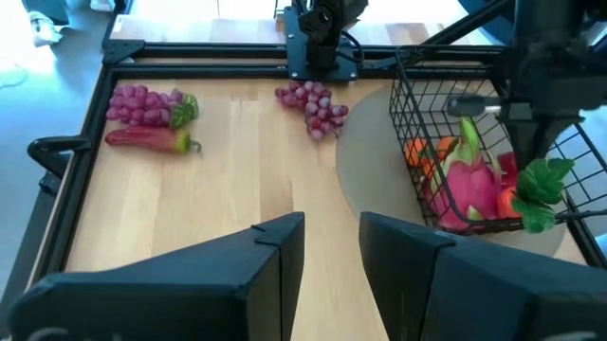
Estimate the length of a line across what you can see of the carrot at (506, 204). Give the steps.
True size ≈ 3.3 cm
Edges: (504, 189), (509, 217)
Size in pixels = √((509 − 504)² + (217 − 189)²) = 28 px
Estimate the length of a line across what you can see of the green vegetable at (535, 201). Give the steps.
True size ≈ 7.6 cm
Edges: (526, 230), (549, 159)
Size in pixels = √((549 − 526)² + (230 − 159)²) = 75 px
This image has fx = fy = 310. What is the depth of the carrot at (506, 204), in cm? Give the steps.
Distance = focal length × true size ÷ size in pixels = 310 × 3.3 ÷ 28 = 36.5 cm
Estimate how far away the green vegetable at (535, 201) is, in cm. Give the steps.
Distance = focal length × true size ÷ size in pixels = 310 × 7.6 ÷ 75 = 31.4 cm
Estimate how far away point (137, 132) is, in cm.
46.2
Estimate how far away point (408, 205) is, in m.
0.47
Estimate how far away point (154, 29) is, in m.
0.64
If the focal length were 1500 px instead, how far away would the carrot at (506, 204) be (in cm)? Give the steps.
Distance = focal length × true size ÷ size in pixels = 1500 × 3.3 ÷ 28 = 176.8 cm
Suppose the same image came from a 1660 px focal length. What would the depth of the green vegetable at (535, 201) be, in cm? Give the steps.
Distance = focal length × true size ÷ size in pixels = 1660 × 7.6 ÷ 75 = 168.2 cm
